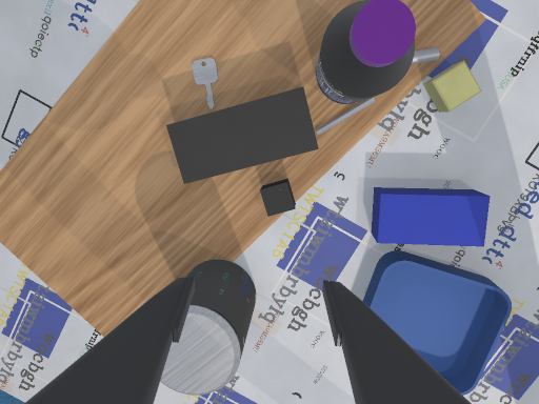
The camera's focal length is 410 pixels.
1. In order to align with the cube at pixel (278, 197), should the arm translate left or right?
The answer is right.
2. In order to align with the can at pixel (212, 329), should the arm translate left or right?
The answer is left.
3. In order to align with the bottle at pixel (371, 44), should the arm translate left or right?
The answer is right.
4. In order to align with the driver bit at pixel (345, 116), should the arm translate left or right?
The answer is right.
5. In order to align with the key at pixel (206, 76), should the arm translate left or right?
The answer is left.
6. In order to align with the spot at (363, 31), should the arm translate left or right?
The answer is right.
